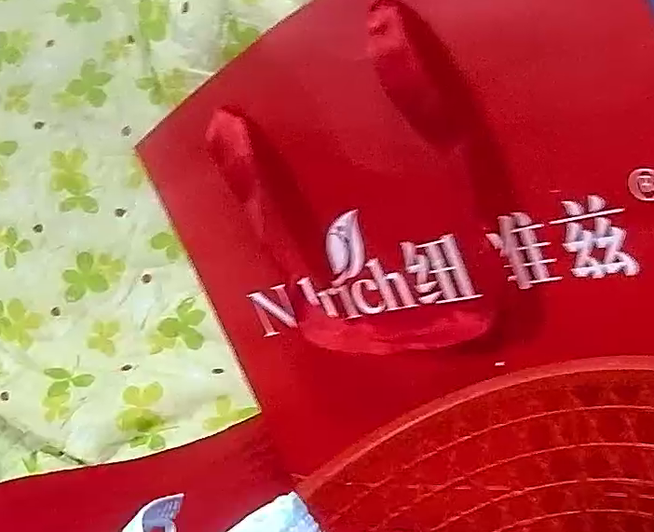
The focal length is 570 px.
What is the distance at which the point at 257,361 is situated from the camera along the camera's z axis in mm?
419

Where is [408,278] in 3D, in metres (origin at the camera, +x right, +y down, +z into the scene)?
(0.045, 0.006, 0.313)

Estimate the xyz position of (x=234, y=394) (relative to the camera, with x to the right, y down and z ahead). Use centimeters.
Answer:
(-15.1, 21.0, 91.1)

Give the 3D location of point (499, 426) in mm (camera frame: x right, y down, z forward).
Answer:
(77, 65, 234)

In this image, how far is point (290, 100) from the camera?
303 millimetres

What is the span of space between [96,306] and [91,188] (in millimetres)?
238

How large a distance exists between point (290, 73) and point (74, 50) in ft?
3.129

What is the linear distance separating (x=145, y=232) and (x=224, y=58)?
437mm

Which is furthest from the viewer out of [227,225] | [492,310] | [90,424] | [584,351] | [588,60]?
[90,424]

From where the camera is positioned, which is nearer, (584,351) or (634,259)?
(634,259)

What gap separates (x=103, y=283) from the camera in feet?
3.458

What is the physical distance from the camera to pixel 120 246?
106.1 cm

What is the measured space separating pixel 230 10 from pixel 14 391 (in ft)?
2.538

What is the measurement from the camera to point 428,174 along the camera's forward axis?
276 millimetres

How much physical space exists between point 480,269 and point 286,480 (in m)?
0.352

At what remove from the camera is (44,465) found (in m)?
0.968

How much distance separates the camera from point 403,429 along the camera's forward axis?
0.235 meters

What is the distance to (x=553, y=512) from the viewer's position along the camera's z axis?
230 millimetres

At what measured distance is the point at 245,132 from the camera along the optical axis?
0.320 m

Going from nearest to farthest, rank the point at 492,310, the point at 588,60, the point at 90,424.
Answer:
the point at 588,60
the point at 492,310
the point at 90,424

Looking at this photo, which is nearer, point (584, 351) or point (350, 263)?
point (584, 351)

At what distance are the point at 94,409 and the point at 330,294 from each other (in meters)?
0.740

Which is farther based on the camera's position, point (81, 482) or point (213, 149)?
point (81, 482)
